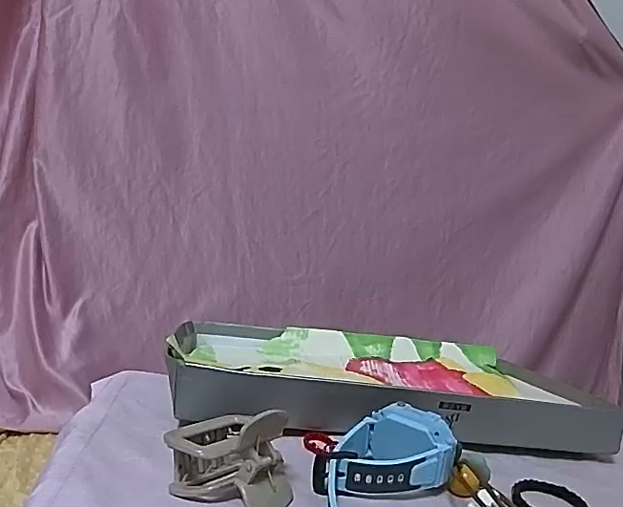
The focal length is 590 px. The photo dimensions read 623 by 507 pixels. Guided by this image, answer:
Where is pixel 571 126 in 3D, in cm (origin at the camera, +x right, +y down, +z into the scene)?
(61.2, -33.7, 128.7)

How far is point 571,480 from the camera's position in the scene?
35.1 centimetres

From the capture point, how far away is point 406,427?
312 millimetres

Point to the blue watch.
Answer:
(382, 453)

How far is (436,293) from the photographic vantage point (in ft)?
4.044

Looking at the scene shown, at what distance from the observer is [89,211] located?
1.070 metres

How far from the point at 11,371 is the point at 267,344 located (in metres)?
0.545

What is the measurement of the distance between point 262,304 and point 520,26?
2.920 feet

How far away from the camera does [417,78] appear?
49.02 inches

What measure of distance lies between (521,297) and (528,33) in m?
0.622

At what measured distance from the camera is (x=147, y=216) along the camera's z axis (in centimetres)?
111.3

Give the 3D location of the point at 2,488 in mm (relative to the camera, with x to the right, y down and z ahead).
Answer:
(-411, 294, 655)

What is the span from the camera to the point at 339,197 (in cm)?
121.1

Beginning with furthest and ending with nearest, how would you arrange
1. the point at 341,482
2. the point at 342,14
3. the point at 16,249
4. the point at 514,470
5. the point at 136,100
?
1. the point at 342,14
2. the point at 136,100
3. the point at 16,249
4. the point at 514,470
5. the point at 341,482

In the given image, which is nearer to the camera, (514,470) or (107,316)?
(514,470)

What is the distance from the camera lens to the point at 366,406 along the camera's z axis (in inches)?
14.03

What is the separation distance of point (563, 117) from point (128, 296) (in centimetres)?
104.6

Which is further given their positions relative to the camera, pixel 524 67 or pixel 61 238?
pixel 524 67
